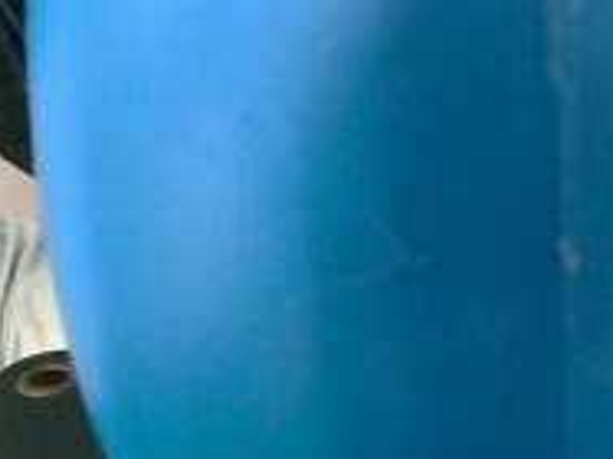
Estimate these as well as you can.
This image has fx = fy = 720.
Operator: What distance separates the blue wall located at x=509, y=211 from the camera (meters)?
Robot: 0.047 m
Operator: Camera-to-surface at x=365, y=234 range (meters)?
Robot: 0.049 m
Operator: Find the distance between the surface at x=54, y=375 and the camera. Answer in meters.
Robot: 0.084 m
